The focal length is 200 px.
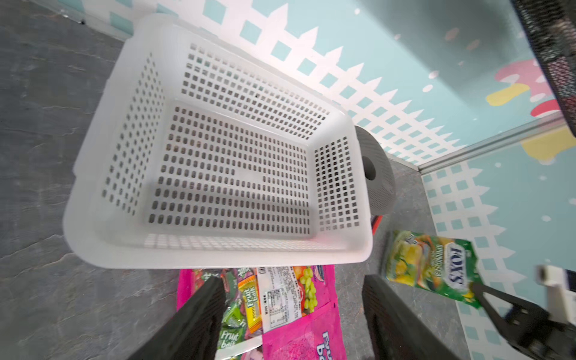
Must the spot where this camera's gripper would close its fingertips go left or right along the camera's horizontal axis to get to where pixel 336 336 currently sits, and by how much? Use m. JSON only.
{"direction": "right", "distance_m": 0.075}

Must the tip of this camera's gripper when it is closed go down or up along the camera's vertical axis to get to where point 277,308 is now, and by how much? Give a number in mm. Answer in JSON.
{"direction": "down", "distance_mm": 115}

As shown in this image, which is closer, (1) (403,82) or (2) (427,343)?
(2) (427,343)

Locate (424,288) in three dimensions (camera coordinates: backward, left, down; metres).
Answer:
(-0.403, -0.268, 0.214)

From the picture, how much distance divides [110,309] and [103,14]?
0.394 m

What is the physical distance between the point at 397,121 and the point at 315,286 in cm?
47.7

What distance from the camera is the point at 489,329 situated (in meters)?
0.581

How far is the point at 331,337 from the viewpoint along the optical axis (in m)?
0.321

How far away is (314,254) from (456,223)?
28.06 inches

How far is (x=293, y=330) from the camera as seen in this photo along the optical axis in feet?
0.880

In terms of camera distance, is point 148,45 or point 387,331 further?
point 148,45

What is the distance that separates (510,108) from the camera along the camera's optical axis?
0.532 meters

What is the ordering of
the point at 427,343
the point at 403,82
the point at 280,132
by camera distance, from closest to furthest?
the point at 427,343, the point at 280,132, the point at 403,82

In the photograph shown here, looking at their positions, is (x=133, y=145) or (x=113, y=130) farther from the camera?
(x=133, y=145)

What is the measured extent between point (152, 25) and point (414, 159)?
841 mm

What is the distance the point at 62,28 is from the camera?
27.0cm

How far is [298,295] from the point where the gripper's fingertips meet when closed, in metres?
0.227

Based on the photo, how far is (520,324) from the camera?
0.318 meters

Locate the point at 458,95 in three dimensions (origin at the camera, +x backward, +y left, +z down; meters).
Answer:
(-0.489, -0.408, -0.179)

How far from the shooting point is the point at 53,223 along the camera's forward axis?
8.21 inches

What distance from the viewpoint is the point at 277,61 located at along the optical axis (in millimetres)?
397

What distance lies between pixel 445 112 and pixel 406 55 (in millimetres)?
250

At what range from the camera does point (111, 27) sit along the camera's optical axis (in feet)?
1.054

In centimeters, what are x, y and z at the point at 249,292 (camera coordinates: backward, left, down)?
(-25.4, 5.3, 13.9)

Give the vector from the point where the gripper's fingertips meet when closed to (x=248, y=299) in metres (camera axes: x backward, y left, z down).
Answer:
(-0.154, 0.053, 0.095)

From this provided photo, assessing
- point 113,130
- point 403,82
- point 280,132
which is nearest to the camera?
point 113,130

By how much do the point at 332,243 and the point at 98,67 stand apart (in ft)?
1.401
